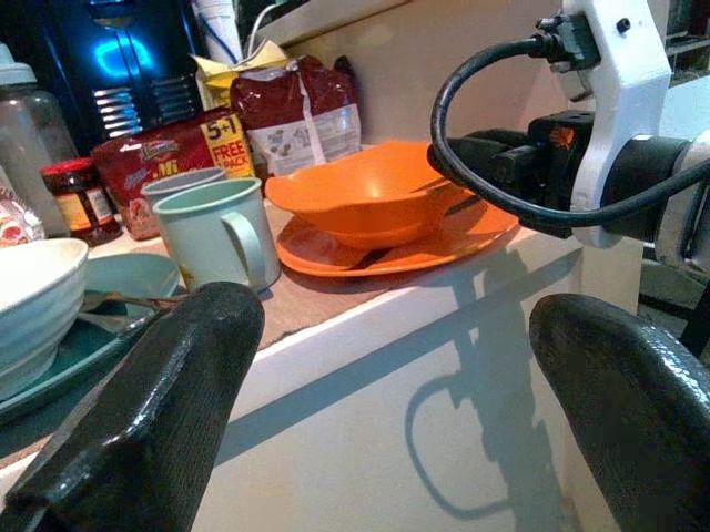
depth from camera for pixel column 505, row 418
Approximately 439 mm.

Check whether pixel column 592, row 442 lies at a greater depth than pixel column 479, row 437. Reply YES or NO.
NO

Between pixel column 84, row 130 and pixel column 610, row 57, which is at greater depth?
pixel column 84, row 130

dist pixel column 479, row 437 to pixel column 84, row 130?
I'd say 665 mm.

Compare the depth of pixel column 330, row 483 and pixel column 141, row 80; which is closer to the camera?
Should be pixel column 330, row 483.

